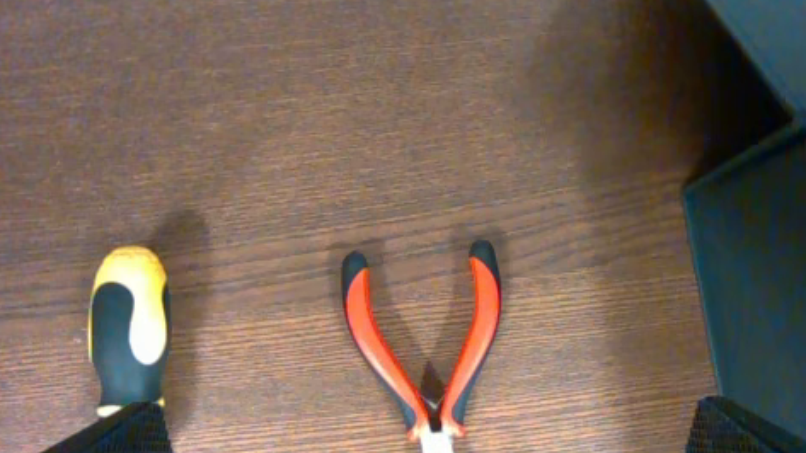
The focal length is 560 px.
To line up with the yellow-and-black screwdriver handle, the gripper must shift left.
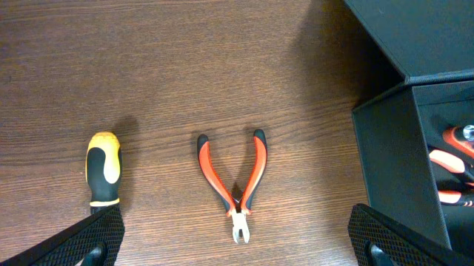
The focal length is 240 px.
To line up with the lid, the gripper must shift right.
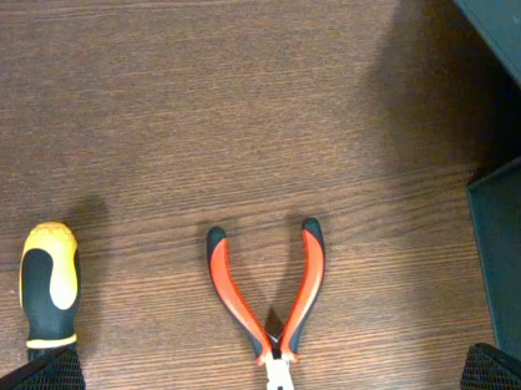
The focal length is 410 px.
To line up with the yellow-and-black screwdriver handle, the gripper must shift left.
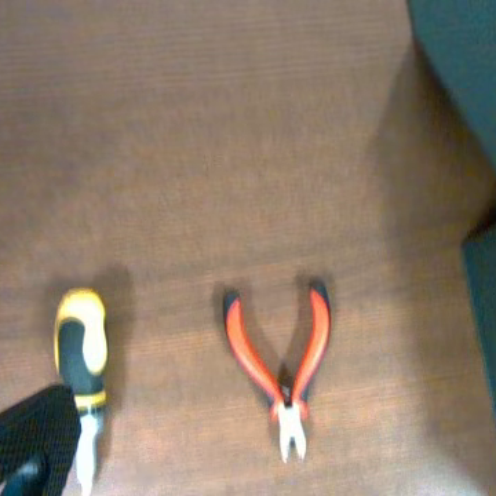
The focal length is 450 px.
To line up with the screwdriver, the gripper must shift left.
